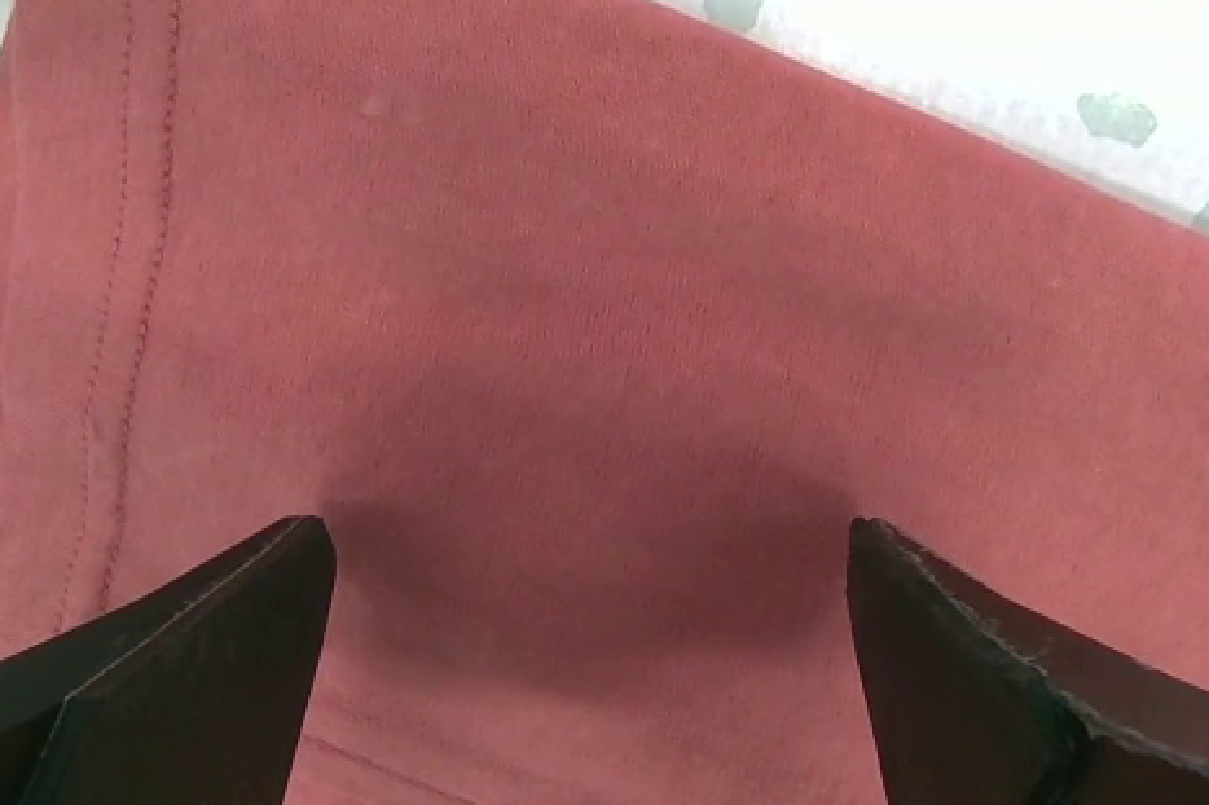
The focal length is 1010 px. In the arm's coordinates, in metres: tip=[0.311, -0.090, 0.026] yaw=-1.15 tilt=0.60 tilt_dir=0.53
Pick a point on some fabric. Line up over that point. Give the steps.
Fabric: at (368, 221)
Going straight down, the gripper lands at: (593, 509)
Error right in the picture ≈ -0.033 m
Error up in the picture ≈ 0.044 m
Picture right, in the arm's axes = (cos(yaw), sin(yaw)) = (cos(-1.15), sin(-1.15)) = (0.408, -0.913)
Picture up, in the arm's axes = (-sin(yaw), cos(yaw)) = (0.913, 0.408)
Move = error right · picture right + error up · picture up = -0.033 · (0.408, -0.913) + 0.044 · (0.913, 0.408) = (0.027, 0.048) m
Target = tip + move = (0.311, -0.090) + (0.027, 0.048) = (0.338, -0.042) m
Distance to move = √(0.027² + 0.048²) = 0.055 m
Lined up before the move (within 0.02 m)? 0.055 ≥ 0.02, so no
